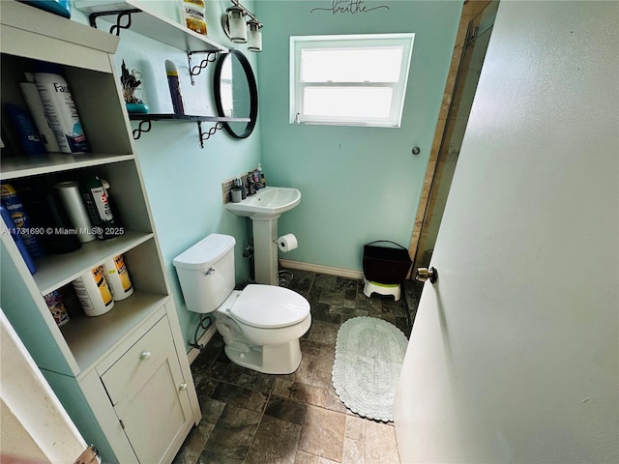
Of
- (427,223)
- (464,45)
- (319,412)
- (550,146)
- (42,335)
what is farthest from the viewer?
(427,223)

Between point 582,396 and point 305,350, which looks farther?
point 305,350

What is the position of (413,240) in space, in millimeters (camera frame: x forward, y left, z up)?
(2205, -913, -72)

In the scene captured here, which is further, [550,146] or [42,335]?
[42,335]

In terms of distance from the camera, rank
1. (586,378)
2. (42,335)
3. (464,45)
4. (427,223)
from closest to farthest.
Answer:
(586,378) → (42,335) → (464,45) → (427,223)

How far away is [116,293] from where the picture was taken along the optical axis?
92 centimetres

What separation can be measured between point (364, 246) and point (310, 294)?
2.15 feet

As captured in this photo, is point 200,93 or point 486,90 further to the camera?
point 200,93

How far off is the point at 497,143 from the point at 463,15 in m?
1.59

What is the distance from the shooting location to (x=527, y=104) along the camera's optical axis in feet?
1.64

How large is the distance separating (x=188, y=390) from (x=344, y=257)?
5.32ft

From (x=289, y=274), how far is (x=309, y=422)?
1.35 metres

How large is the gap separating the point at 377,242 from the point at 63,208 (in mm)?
2051

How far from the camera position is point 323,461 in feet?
3.74

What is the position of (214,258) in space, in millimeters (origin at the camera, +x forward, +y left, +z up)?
(1322, 502, -140)

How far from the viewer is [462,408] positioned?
67 cm

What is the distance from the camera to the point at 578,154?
1.29 feet

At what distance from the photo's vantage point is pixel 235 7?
4.31 feet

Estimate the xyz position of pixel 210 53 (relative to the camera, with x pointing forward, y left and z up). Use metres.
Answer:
(1.34, 0.53, 0.95)

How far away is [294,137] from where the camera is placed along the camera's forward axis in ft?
6.87

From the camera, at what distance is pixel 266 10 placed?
1799 millimetres

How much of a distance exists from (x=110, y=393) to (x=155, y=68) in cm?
125

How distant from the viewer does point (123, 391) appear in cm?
81
